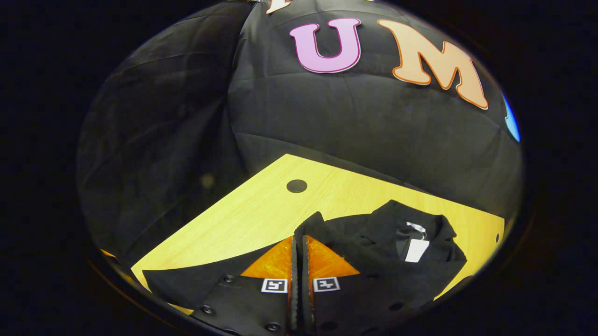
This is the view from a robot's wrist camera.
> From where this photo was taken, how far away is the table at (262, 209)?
30.4 cm
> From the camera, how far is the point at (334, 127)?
48.7 cm
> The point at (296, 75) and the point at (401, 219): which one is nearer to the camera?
the point at (401, 219)
